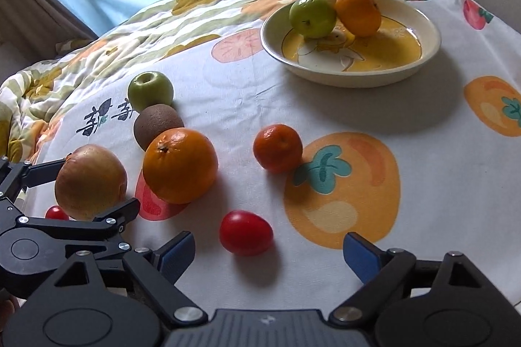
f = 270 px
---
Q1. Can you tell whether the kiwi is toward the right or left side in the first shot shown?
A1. left

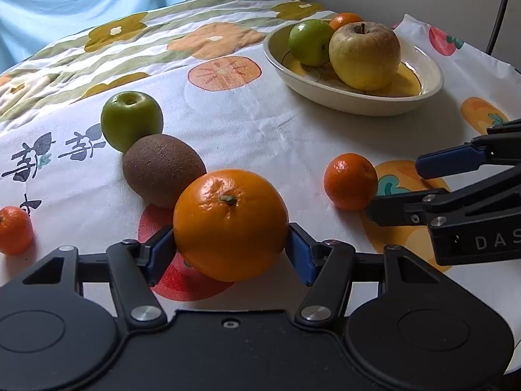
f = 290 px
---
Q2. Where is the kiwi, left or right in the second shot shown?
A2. left

